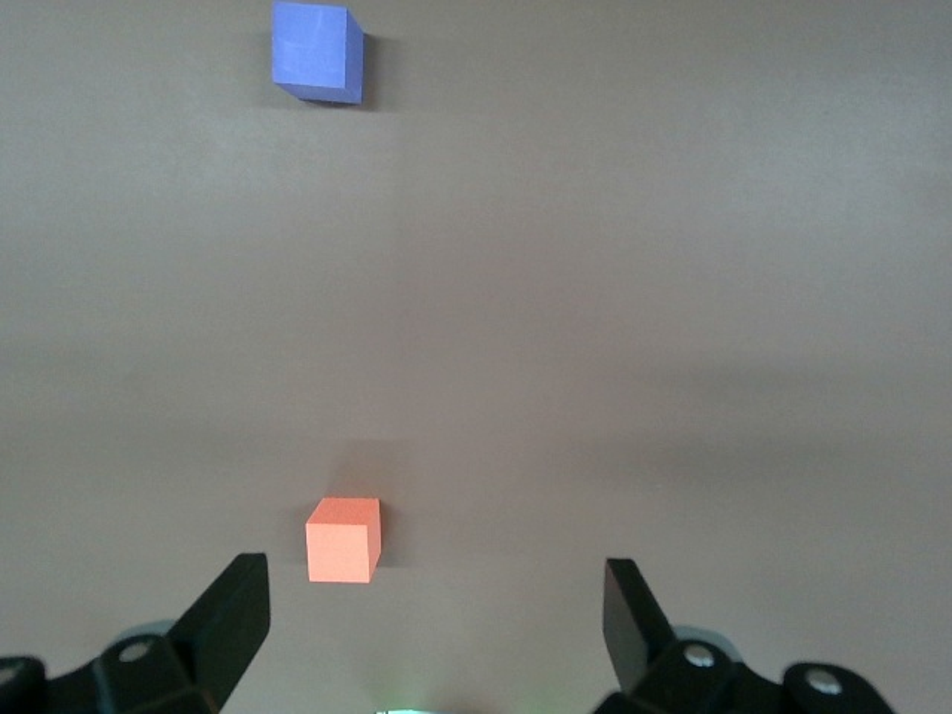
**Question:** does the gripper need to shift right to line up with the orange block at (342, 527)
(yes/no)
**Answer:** No

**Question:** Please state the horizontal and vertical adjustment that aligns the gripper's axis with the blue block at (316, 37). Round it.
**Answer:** It's 12 cm left and 28 cm up.

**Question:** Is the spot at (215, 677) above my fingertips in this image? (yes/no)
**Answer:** No.

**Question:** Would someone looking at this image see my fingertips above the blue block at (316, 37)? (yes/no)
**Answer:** No.

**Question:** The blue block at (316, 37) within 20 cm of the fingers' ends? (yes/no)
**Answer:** No

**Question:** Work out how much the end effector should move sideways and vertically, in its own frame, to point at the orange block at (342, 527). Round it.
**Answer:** Shift 12 cm left and 15 cm down.

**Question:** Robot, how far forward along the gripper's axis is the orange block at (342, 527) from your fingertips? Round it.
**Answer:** Estimated 38 cm.

